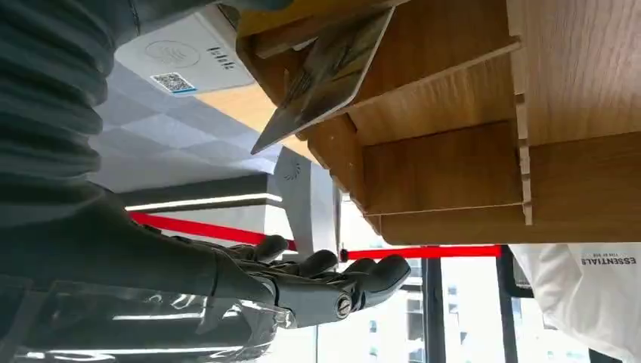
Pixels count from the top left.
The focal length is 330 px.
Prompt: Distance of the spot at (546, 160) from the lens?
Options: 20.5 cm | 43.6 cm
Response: 20.5 cm

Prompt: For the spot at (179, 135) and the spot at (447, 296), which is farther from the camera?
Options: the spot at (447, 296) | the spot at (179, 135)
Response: the spot at (447, 296)

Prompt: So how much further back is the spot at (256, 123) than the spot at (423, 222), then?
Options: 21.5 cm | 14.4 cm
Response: 14.4 cm

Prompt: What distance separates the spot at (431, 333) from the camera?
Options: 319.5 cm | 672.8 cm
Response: 319.5 cm

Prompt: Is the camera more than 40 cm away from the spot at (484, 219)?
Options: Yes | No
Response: No

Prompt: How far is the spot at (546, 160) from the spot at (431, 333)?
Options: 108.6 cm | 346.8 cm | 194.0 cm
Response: 346.8 cm

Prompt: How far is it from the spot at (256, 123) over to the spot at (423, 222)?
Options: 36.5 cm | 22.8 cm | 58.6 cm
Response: 22.8 cm

